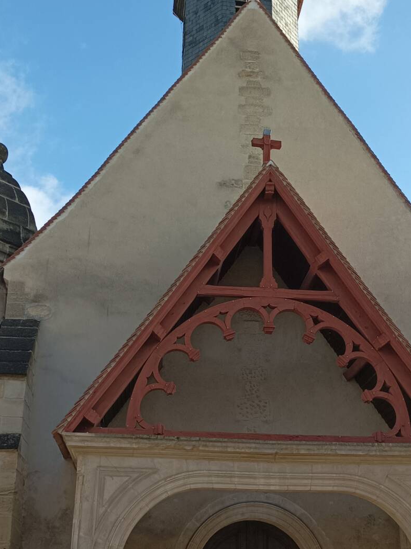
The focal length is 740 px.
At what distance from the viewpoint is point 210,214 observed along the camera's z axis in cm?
1176

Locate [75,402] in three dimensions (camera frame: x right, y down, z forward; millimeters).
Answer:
(-1838, 1812, 10386)

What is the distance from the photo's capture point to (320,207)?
12016 millimetres

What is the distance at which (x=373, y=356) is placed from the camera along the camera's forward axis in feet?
27.1

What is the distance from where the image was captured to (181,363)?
10.4m

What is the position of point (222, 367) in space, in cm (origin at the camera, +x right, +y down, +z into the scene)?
(25, 134, 1056)

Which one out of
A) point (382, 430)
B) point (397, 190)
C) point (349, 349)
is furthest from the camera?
point (397, 190)

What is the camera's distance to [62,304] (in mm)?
10909

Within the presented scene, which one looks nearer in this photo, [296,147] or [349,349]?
[349,349]

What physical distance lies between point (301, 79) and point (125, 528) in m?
8.43

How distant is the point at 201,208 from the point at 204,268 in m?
3.35

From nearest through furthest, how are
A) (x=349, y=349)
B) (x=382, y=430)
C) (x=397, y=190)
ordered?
(x=349, y=349) → (x=382, y=430) → (x=397, y=190)

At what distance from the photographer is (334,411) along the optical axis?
1041 cm

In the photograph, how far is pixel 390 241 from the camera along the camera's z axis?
11755 millimetres

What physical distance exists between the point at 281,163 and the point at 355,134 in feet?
4.61

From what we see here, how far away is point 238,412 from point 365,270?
10.2 feet

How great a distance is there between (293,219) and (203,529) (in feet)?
13.9

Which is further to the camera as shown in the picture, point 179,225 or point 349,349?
point 179,225

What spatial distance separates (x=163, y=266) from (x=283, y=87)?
3.96 m

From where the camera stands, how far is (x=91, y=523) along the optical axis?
7.53m

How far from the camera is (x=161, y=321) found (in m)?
8.13

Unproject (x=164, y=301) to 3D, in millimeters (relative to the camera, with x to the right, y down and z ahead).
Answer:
(-451, 306, 8218)

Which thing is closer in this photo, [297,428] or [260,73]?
[297,428]
